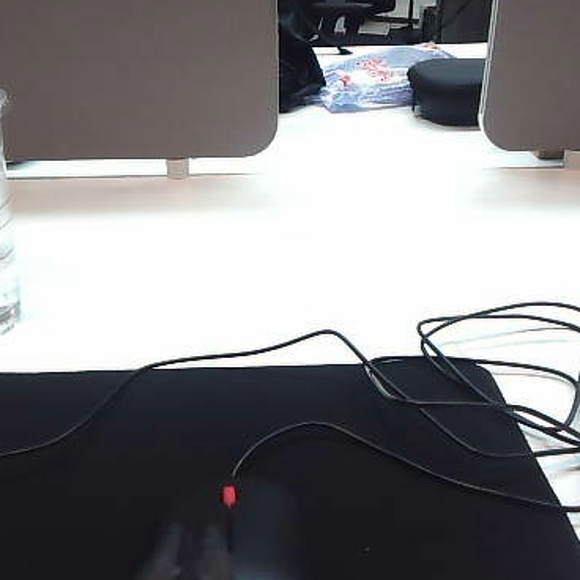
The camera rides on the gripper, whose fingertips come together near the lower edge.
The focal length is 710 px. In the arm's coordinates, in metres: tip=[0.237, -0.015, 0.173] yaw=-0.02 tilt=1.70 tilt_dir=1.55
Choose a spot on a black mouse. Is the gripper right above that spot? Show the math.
Black mouse: at (271, 566)
Spot straight below the gripper: below the image
Error right in the image ≈ 0.008 m
Error up in the image ≈ 0.135 m
Image right, in the arm's axes = (cos(yaw), sin(yaw)) = (cos(-0.02), sin(-0.02)) = (1.000, -0.020)
Image up, in the arm's axes = (-sin(yaw), cos(yaw)) = (0.020, 1.000)
Move = error right × image right + error up × image up = 0.008 × (1.000, -0.020) + 0.135 × (0.020, 1.000) = (0.011, 0.135) m
Target = tip + move = (0.237, -0.015) + (0.011, 0.135) = (0.248, 0.120) m
Length of the move = √(0.011² + 0.135²) = 0.135 m
Lined up (within 0.02 m)? 0.135 ≥ 0.02, so no
